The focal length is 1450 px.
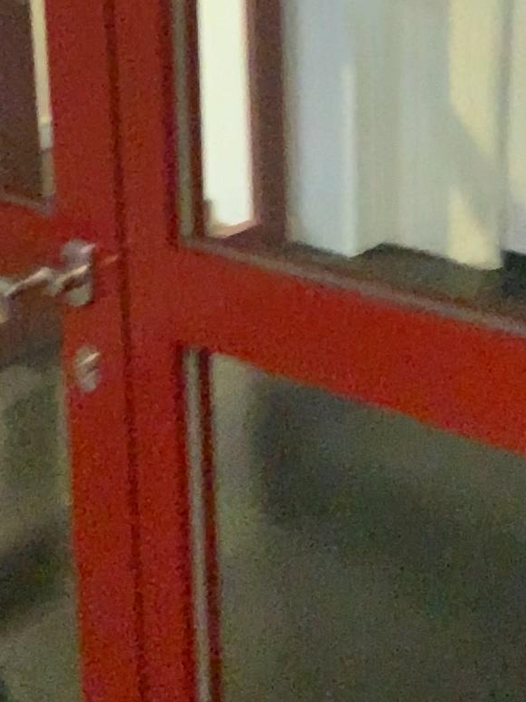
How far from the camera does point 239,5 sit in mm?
4290

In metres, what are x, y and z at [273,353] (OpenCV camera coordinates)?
(0.01, 0.00, 1.27)

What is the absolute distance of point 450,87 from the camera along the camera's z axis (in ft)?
13.9

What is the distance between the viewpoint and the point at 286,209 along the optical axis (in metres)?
4.61

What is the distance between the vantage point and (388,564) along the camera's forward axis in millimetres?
2899

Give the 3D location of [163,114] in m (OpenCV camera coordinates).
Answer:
(-0.09, -0.21, 1.26)

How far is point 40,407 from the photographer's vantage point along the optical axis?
10.9 feet

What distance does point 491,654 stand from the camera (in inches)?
104

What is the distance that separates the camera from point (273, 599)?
279 centimetres

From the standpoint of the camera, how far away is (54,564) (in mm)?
2990

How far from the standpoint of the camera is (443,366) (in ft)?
3.74
